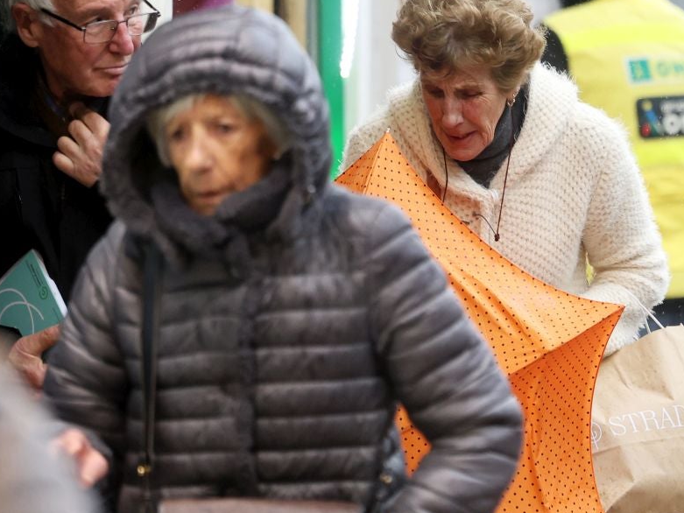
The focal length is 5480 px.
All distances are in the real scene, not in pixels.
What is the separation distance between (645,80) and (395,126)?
419cm

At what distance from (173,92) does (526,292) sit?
2.48m

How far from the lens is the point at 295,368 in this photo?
743 cm

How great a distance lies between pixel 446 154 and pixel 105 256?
284 centimetres

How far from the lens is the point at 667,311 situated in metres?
14.5

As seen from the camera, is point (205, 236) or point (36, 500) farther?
point (205, 236)

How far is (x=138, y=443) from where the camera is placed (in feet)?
24.9

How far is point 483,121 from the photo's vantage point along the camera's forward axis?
10370 millimetres

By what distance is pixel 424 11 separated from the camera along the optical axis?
10.3 metres

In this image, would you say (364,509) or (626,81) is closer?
(364,509)

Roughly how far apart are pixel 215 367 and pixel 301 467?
18 centimetres

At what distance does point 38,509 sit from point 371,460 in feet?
12.3

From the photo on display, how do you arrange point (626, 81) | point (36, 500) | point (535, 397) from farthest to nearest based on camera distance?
point (626, 81), point (535, 397), point (36, 500)

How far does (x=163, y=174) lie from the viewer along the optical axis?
773 cm

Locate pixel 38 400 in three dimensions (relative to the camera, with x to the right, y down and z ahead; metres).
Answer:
(-0.44, 0.21, 7.99)

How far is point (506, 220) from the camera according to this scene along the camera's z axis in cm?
1048

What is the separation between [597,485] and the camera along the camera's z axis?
1020cm

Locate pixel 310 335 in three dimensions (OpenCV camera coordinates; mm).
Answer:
(-43, 108, 7452)

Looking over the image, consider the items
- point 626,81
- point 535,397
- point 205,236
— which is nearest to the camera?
point 205,236

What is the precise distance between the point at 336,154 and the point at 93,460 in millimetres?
11777

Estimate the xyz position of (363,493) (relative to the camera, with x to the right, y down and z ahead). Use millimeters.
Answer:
(30, 323, 7481)

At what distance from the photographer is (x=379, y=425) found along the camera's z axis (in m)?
7.56

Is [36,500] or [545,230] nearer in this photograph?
[36,500]
